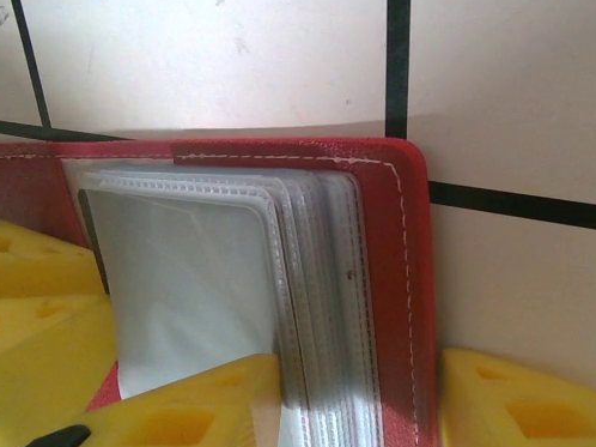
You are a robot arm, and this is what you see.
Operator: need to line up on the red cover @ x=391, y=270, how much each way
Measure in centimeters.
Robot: 0.5 cm right / 2.6 cm up.
